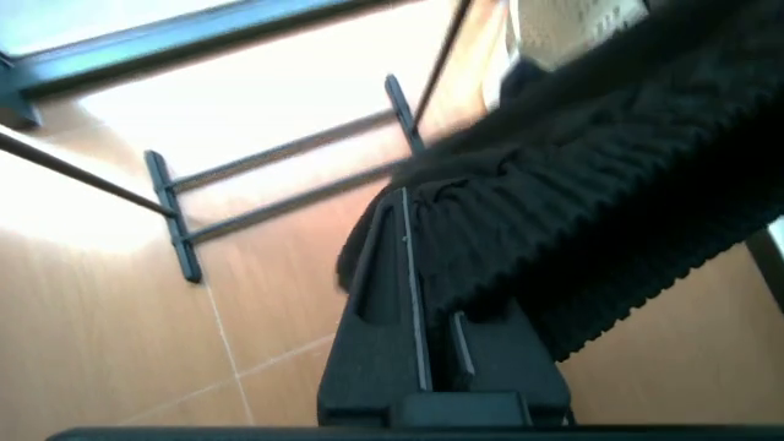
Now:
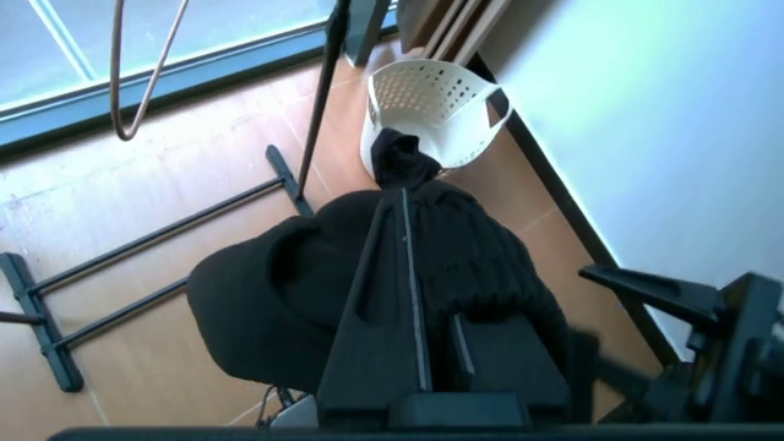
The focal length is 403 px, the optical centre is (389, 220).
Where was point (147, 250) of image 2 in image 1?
[264, 165]
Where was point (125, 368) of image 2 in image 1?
[236, 270]
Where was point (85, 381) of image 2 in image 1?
[203, 275]
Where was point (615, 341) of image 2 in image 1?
[759, 347]
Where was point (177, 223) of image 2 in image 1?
[293, 142]
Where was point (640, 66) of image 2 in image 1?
out of view
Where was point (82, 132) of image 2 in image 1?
[218, 46]
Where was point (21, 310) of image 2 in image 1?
[159, 202]
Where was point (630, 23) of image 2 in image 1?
out of view
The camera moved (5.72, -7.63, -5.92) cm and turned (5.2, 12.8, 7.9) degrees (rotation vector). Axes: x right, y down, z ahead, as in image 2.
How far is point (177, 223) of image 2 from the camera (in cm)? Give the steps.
In image 1: (293, 142)
Lens distortion: small
With the camera's turn undone = (293, 142) rotated by (-5.2, -12.8, -7.9) degrees = (184, 196)
Disparity in y = 196 - 223 = -27 px
Pixels from centre = 196 - 220 = -24 px
Depth = (focal length * move down - pixels from centre * move ahead) / disparity = (403 * (-7.63) - (-24) * (-5.92)) / (-27) = (-3074.89 - 142.08) / (-27) = -3216.97 / (-27) = 119.1 cm
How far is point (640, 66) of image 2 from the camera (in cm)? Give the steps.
In image 1: out of view, so can't triangulate
Estimated depth ~ 116.2 cm
